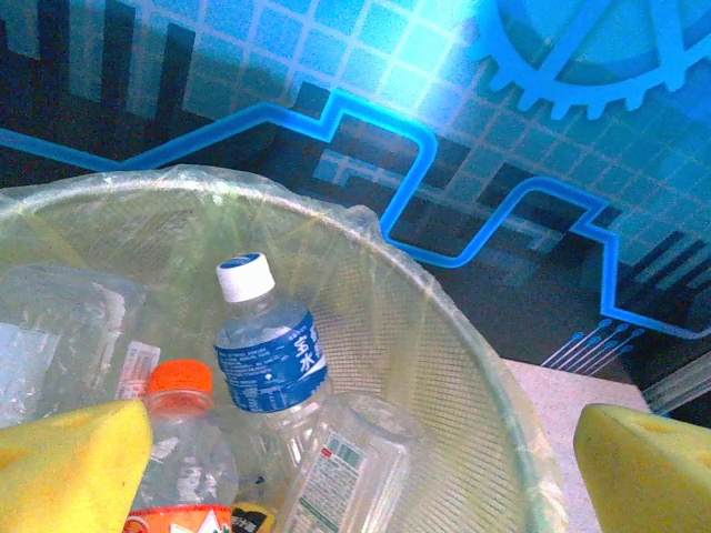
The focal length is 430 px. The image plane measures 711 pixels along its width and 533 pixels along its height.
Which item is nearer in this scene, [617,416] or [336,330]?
[617,416]

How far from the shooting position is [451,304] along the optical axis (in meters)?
0.27

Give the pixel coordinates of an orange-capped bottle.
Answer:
(178, 383)

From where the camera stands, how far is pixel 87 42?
32.9 centimetres

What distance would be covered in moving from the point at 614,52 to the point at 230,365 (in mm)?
400

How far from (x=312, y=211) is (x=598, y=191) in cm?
35.5

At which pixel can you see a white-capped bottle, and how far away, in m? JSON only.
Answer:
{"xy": [267, 355], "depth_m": 0.247}

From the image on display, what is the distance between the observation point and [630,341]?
0.69m

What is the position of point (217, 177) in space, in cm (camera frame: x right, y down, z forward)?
(-7.8, -5.0, 24.2)

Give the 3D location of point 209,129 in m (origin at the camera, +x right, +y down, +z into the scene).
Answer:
(-0.131, -0.122, 0.386)

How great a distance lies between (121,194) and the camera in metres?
0.21

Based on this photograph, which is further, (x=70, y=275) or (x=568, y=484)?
(x=568, y=484)

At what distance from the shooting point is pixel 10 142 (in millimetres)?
378

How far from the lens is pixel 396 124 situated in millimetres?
398

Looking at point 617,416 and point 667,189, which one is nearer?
point 617,416

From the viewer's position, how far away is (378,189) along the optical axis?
447 millimetres

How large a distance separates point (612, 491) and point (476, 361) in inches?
6.97

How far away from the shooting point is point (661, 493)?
0.223 feet

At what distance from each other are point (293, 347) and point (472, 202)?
0.29m
